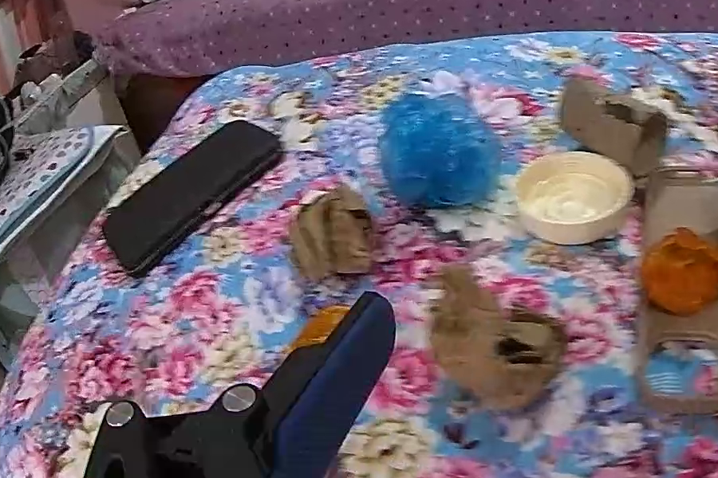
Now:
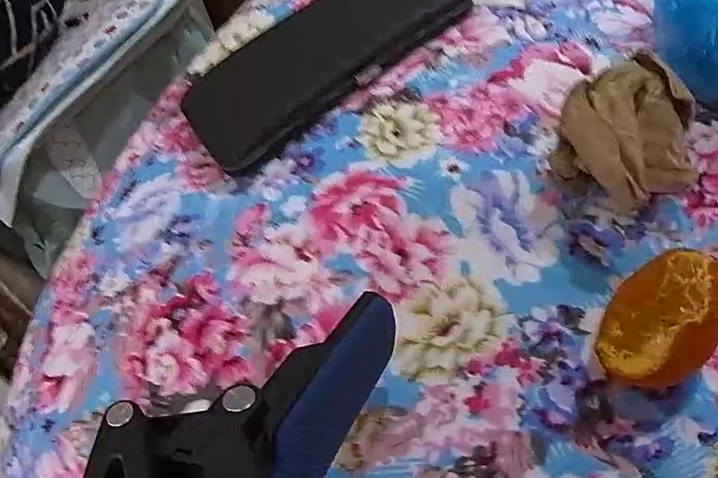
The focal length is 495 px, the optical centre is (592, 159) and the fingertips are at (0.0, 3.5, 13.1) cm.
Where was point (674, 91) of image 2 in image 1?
[348, 206]
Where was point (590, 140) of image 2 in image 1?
[301, 243]
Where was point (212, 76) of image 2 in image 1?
[121, 209]
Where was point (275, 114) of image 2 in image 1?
[155, 235]
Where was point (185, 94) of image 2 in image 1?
[105, 222]
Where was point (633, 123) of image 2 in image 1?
[321, 229]
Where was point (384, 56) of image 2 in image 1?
[223, 194]
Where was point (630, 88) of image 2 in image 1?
[321, 207]
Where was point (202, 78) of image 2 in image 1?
[115, 210]
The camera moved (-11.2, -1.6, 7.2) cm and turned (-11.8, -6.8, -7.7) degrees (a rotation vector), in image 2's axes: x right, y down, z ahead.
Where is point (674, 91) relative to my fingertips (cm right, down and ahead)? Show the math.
Match in image 1: (348, 206)
Lens distortion: too large to triangulate
Estimated depth ≈ 15.3 cm
Right of the camera = (x - centre x) × depth / focal length = (674 - 592) × 15.3 / 495 = 2.5 cm
Down from the camera = (y - centre y) × depth / focal length = (91 - 159) × 15.3 / 495 = -2.1 cm
From the fingertips = (right, down, depth) - fingertips = (2.5, -2.1, 15.3) - (0.0, 3.5, 13.1) = (2.5, -5.6, 2.2) cm
Would closing now pinch that exact spot? no
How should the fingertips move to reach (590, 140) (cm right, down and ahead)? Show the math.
Match in image 1: (301, 243)
Lens distortion: too large to triangulate
Estimated depth ≈ 14.4 cm
Right of the camera = (x - centre x) × depth / focal length = (590 - 592) × 14.4 / 495 = -0.1 cm
Down from the camera = (y - centre y) × depth / focal length = (140 - 159) × 14.4 / 495 = -0.6 cm
From the fingertips = (right, down, depth) - fingertips = (-0.1, -0.6, 14.4) - (0.0, 3.5, 13.1) = (-0.1, -4.1, 1.3) cm
Would closing now pinch that exact spot? no
